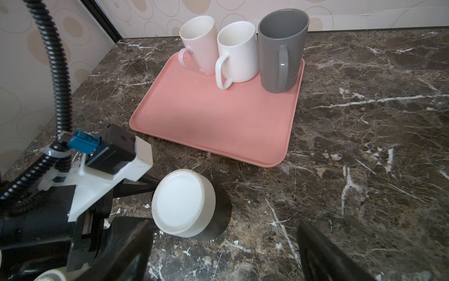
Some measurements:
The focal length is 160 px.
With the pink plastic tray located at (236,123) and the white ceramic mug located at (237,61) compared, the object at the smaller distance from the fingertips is the pink plastic tray.
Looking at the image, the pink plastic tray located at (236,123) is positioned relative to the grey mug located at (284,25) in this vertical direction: down.
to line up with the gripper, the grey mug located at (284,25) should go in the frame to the left.
